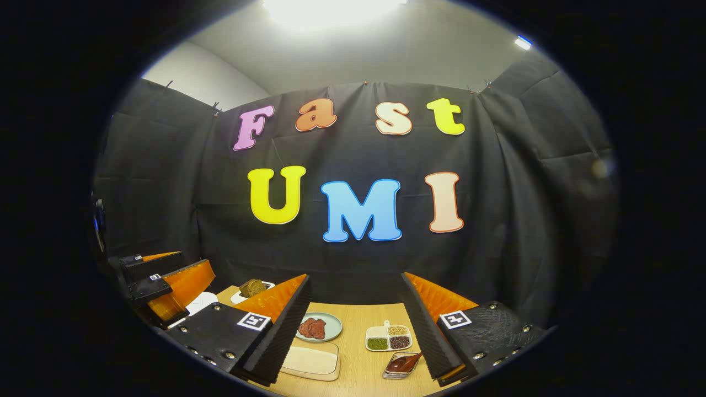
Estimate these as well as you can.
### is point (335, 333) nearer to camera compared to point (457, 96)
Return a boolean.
true

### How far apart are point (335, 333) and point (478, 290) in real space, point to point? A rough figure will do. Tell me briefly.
Point (335, 333) and point (478, 290) are 28 inches apart.

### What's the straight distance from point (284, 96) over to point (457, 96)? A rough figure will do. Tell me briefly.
Going straight from point (284, 96) to point (457, 96) covers 43 inches.

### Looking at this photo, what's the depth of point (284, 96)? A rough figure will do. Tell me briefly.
From the viewpoint of this photo, point (284, 96) is 34 inches away.

